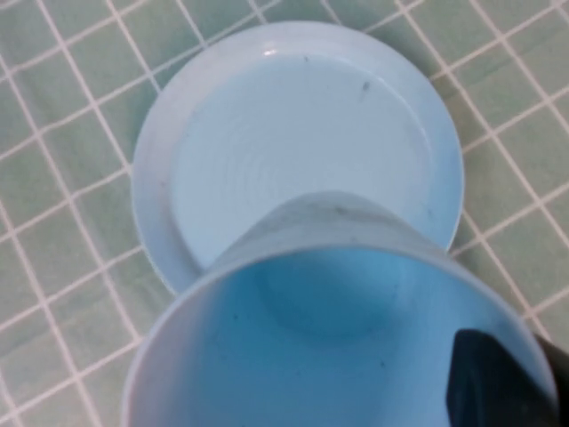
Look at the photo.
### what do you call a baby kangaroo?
a joey

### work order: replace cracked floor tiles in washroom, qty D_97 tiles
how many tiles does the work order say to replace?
the work order says to replace D_97 tiles.

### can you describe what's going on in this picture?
a pale blue cup is right up close to the camera, with its open top facing us. behind it a light blue round dish sits on a surface of green square tiles with pale grout lines. something dark pokes in at the lower right edge, probably part of the gripper.

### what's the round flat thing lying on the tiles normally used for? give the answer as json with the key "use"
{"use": "serving or holding food"}

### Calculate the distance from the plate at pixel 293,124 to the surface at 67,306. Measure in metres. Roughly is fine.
approx 0.18 m

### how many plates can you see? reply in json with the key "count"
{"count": 1}

